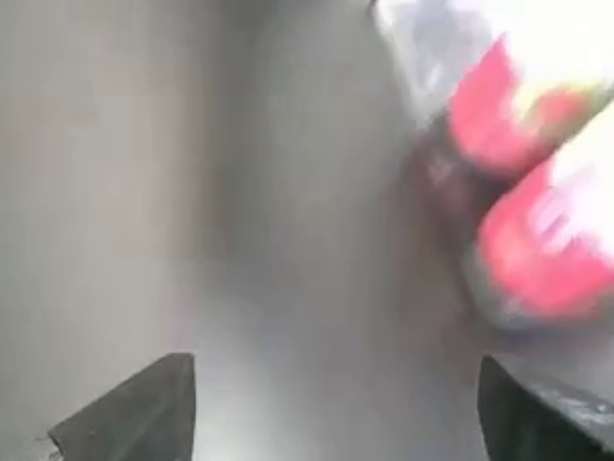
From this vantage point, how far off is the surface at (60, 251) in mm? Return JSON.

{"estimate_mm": 249}

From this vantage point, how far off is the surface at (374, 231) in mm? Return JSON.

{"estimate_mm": 318}

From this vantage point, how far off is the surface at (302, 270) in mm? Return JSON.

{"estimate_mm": 289}

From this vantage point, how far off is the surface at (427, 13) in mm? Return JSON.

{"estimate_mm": 408}

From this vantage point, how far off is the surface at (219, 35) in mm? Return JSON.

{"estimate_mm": 345}

